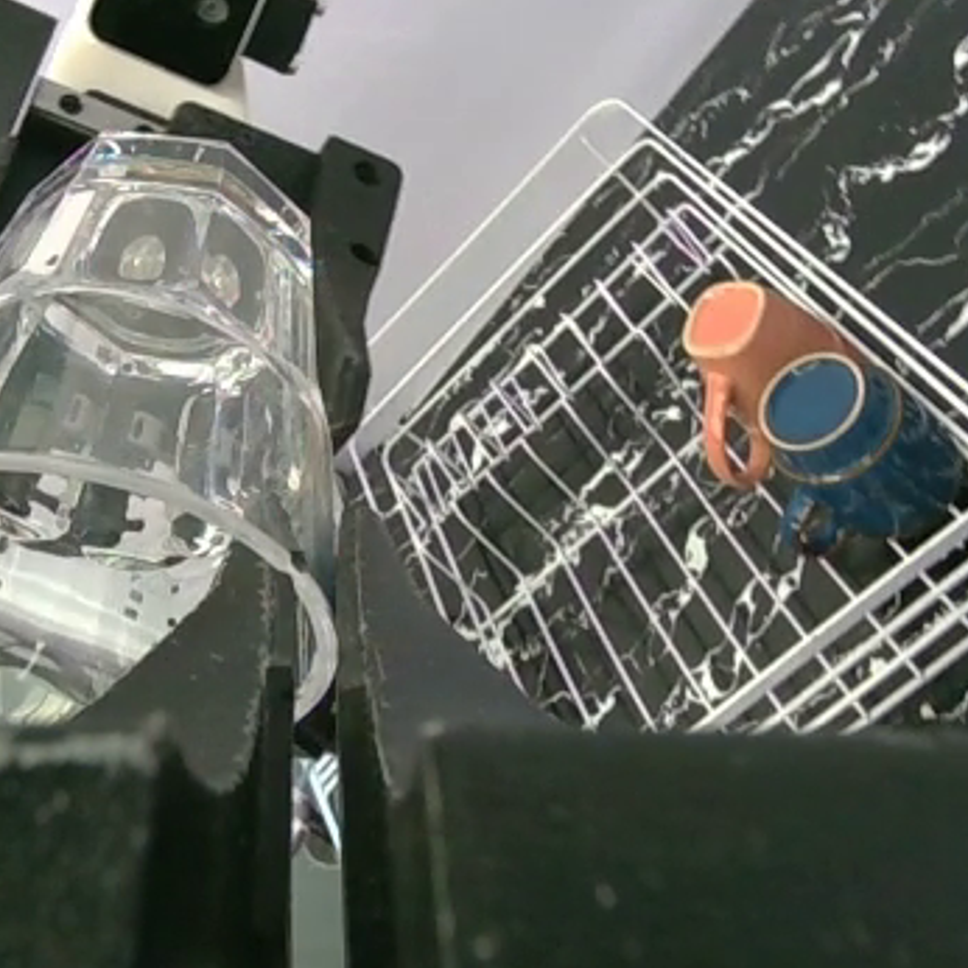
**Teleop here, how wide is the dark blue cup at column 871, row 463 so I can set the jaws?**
8.0 cm

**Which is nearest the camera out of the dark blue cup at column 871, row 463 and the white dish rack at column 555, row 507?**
the dark blue cup

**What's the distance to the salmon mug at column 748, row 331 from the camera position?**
52.3 cm

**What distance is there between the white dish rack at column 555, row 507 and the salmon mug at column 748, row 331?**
23.7 cm

